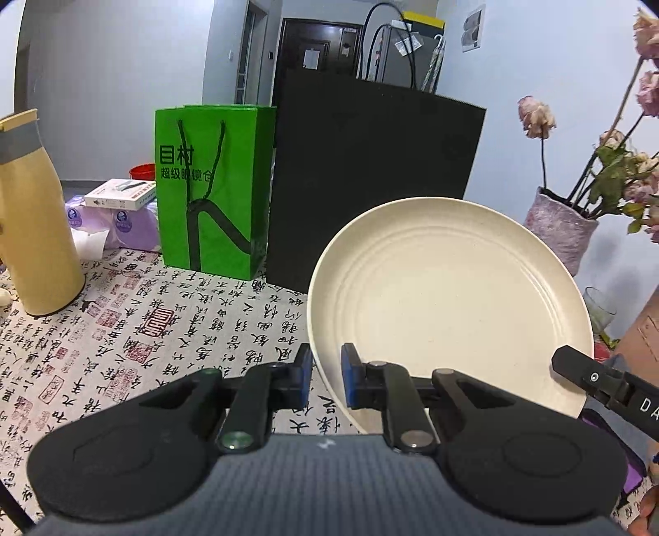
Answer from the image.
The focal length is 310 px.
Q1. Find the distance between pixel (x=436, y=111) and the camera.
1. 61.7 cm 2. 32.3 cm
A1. 2

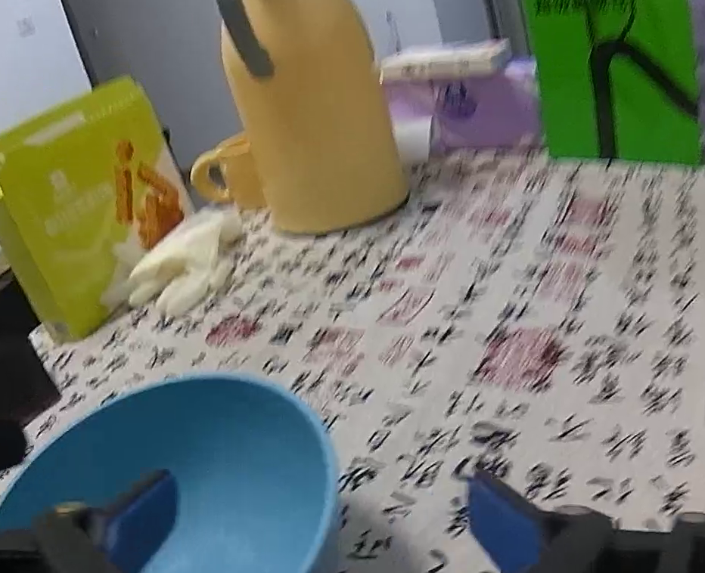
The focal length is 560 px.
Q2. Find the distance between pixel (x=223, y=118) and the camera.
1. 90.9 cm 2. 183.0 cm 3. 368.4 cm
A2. 3

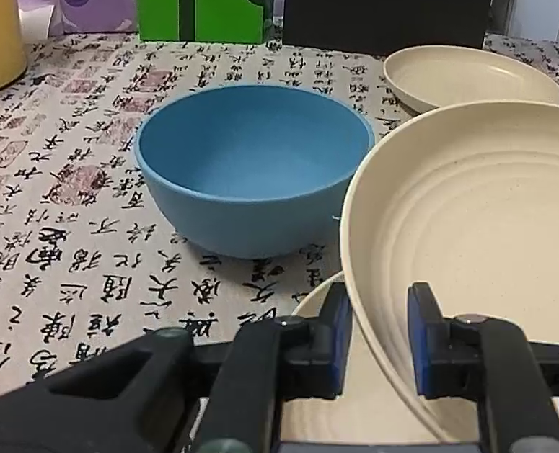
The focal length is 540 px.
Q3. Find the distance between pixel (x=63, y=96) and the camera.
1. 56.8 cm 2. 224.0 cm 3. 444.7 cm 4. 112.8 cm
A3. 1

